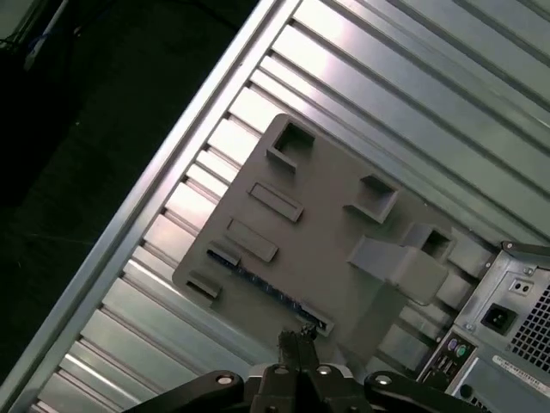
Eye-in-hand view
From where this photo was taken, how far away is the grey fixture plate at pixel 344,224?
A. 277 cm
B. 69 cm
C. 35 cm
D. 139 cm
C

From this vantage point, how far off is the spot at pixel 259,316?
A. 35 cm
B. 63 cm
A

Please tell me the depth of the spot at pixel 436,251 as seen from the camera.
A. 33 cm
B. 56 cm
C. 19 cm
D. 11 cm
A

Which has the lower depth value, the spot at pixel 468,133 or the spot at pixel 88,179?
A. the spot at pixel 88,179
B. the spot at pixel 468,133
B

